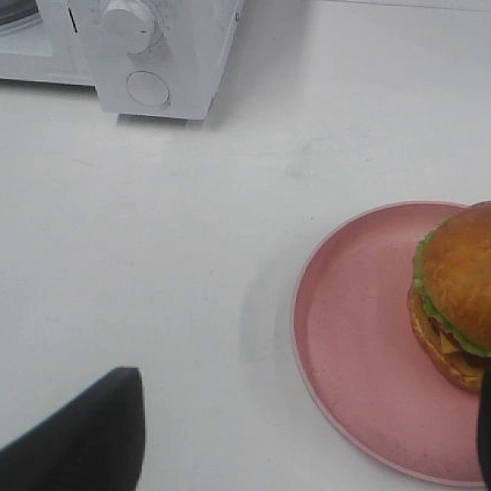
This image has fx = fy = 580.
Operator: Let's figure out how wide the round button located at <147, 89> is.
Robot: The round button located at <147, 89>: about 3.5 centimeters.
